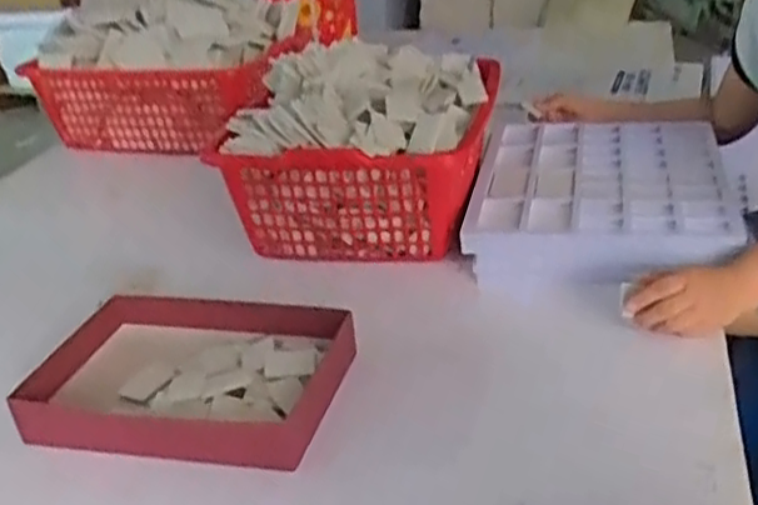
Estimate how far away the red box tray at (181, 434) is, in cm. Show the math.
Edge pixels: (37, 367), (337, 391)
Physical size: about 32.2 cm
Size in pixels = sqrt((337 - 37)^2 + (391 - 367)^2) = 301 px
Focal length: about 850 px
Distance from the camera = focal length * physical size / size in pixels = 850 * 32.2 / 301 = 90.9 cm
